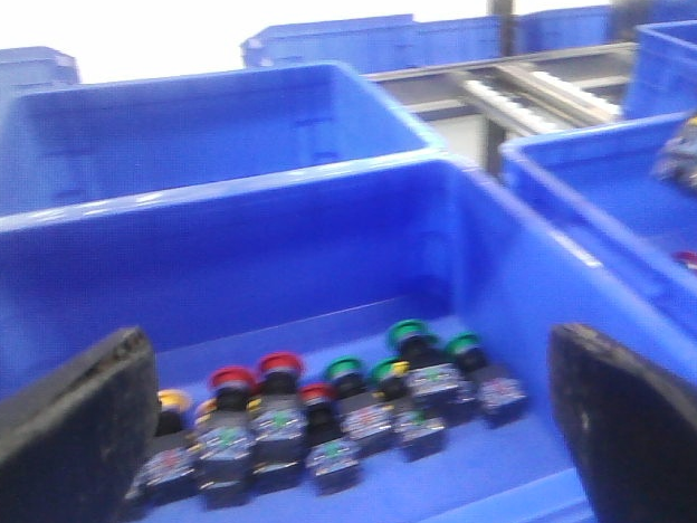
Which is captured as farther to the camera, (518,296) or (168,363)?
(168,363)

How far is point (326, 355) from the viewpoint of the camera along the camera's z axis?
516 millimetres

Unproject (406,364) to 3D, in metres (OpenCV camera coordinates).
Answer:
(0.046, 0.082, 0.442)

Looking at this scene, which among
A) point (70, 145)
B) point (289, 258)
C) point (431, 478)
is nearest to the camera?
point (431, 478)

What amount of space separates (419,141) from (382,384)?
0.798 feet

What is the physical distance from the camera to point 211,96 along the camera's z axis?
683 millimetres

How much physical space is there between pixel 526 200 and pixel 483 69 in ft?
2.638

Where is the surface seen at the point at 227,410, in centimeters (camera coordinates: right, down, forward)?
(-8.8, 10.7, 40.5)

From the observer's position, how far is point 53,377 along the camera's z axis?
80mm

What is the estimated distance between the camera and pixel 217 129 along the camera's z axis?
0.706 meters

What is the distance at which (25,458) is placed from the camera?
68mm

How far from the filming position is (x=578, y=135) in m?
0.514

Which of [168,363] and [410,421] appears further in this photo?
[168,363]

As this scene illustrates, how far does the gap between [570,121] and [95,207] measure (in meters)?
0.894

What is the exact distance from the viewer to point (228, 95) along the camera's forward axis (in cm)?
68.8

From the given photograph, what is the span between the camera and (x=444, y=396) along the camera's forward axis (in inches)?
16.50

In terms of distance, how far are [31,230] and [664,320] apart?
0.429m

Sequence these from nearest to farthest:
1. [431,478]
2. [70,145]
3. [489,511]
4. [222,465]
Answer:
[489,511]
[222,465]
[431,478]
[70,145]

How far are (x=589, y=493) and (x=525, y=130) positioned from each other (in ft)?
3.335

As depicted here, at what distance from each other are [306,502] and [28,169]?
46.1cm

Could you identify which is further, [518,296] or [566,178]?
[566,178]

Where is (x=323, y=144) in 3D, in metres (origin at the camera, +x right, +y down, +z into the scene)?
(-0.035, -0.163, 0.761)

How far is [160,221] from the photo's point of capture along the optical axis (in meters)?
0.437
